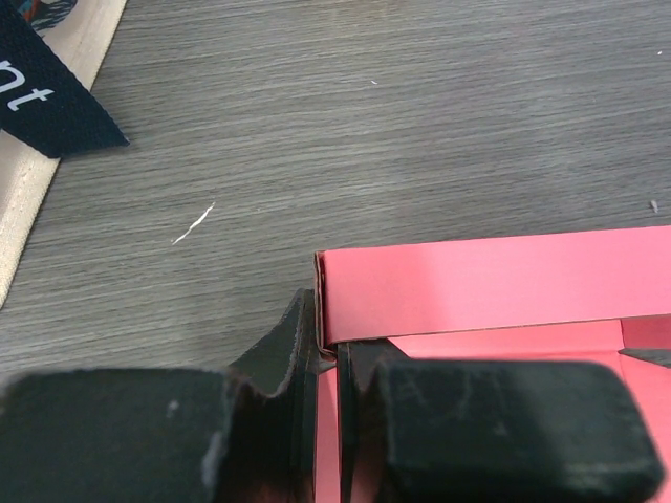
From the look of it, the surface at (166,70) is 20.6 centimetres from the camera.
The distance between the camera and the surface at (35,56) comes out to 13.7 centimetres.
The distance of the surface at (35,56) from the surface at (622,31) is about 27.4 centimetres.
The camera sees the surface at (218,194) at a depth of 18.9 centimetres.
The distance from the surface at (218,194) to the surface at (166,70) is 7.4 centimetres.
